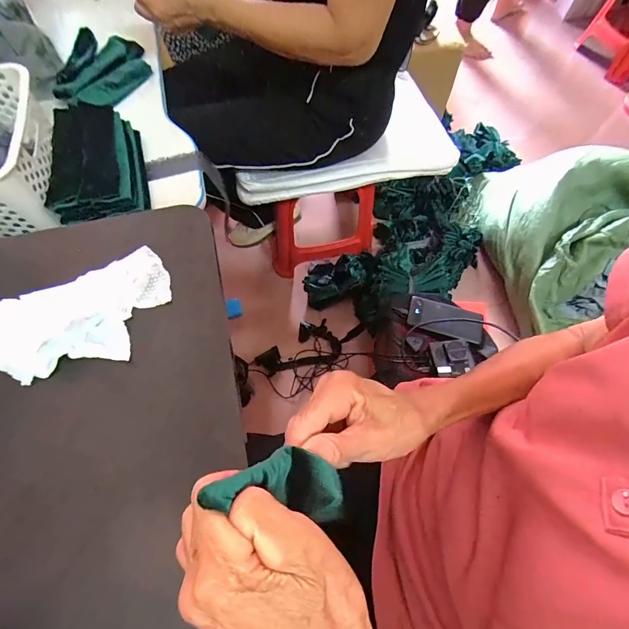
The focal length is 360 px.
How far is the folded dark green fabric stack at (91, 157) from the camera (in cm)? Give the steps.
Endpoints: (83, 103), (83, 221)
True size ≈ 16.4 cm
Size in the image = 221 - 103 = 118 px
Distance from the camera = focal length * true size / size in the image = 360 * 16.4 / 118 = 50.0 cm
